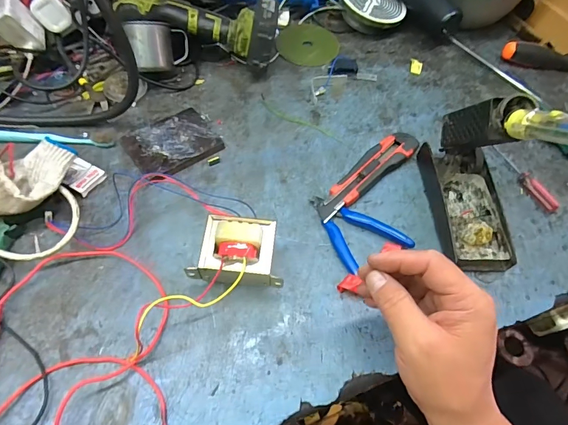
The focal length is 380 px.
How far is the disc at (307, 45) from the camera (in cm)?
62.3
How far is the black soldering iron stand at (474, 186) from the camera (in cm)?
40.2
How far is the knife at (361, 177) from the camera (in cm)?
47.0
